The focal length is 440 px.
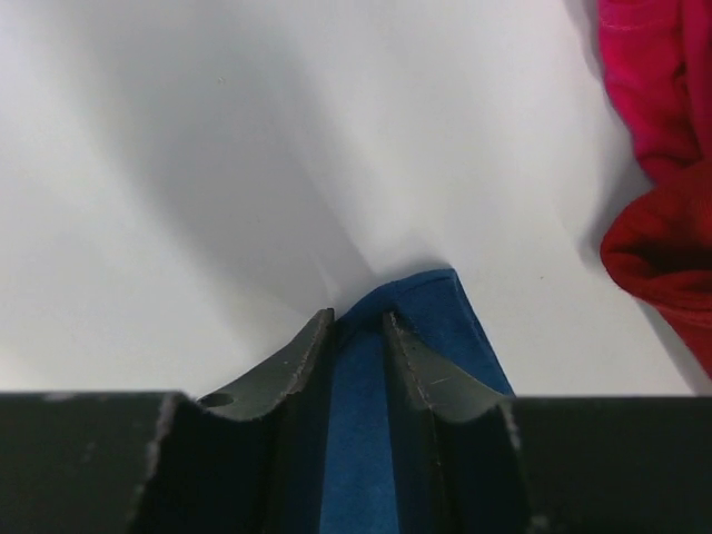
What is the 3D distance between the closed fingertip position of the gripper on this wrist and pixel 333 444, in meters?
0.055

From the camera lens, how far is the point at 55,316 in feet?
0.500

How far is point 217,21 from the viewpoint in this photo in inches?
4.92

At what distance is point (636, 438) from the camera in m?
0.031

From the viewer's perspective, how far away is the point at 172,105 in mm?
131

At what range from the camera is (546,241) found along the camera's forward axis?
14.2 centimetres

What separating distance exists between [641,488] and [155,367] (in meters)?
0.164

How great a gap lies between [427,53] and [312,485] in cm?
11.6

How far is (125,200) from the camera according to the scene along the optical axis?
14.0cm

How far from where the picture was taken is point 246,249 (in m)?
0.144

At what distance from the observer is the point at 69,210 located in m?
0.141

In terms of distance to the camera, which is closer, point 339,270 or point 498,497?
point 498,497

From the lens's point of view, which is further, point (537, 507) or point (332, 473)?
point (332, 473)

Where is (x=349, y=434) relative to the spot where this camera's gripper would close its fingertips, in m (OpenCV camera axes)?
(-0.006, 0.048, 0.006)

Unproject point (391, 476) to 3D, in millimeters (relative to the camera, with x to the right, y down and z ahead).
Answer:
(8, 84, 161)

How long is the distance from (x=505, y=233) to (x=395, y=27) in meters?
0.071

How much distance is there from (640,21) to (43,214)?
0.610 ft

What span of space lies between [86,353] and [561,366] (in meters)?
0.174

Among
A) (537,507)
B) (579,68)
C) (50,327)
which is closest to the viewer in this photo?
(537,507)

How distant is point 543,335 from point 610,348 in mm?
25

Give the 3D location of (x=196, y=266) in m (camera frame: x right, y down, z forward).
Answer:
(-0.059, 0.003, 0.146)

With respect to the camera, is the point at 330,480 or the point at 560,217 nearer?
the point at 560,217

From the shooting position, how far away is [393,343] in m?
0.110

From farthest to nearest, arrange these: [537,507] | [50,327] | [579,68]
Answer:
[50,327]
[579,68]
[537,507]

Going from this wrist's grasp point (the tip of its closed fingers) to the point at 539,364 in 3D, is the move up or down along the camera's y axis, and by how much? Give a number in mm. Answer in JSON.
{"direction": "down", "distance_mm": 22}

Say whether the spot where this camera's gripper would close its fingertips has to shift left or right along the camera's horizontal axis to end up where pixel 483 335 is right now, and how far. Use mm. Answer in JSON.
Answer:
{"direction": "right", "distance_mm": 41}

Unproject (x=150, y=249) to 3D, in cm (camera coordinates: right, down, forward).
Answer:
(-7.4, -0.2, 14.4)
